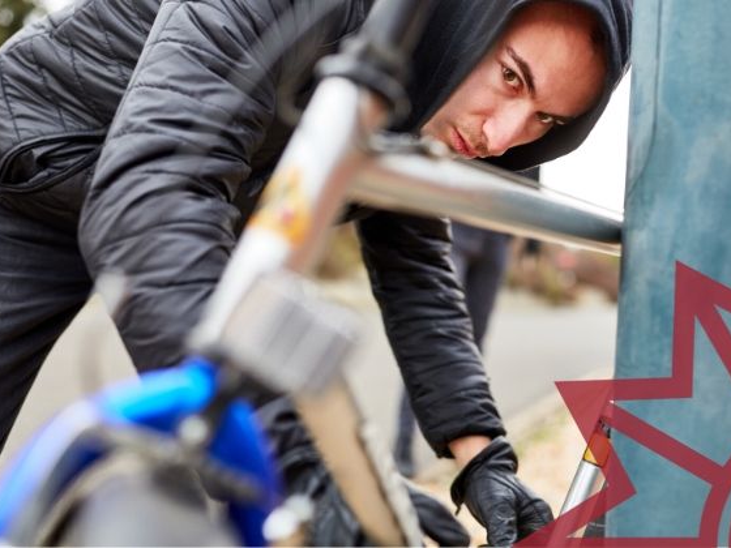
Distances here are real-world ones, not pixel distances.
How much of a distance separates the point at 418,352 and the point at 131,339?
0.74m

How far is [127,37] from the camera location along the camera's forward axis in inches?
55.9

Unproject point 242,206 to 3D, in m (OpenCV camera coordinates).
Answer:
(-0.17, -0.09, 1.41)

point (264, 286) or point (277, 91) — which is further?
point (277, 91)

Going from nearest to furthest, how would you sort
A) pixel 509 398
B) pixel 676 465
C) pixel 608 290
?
pixel 676 465, pixel 509 398, pixel 608 290

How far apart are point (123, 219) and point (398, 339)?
2.56ft

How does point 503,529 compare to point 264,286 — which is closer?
point 264,286

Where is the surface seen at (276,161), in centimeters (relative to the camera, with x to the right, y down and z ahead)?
(-12, -15, 140)

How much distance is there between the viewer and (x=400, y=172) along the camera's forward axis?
30.9 inches

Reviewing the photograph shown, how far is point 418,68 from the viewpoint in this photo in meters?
1.34

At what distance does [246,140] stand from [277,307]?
16.5 inches

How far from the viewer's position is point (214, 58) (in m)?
1.06

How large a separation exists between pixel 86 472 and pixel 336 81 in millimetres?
322

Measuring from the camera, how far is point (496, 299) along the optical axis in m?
4.00

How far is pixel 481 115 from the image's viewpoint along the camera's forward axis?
1353mm

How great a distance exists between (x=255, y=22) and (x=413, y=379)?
0.66m

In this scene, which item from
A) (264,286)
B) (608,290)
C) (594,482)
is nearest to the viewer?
(264,286)

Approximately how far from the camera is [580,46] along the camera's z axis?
1.34 meters

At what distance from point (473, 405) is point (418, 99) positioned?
17.9 inches

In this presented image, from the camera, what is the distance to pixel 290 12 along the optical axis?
1.15 metres

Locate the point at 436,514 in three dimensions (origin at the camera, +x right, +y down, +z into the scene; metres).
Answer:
(0.07, 0.25, 1.10)

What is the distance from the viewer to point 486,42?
126 centimetres
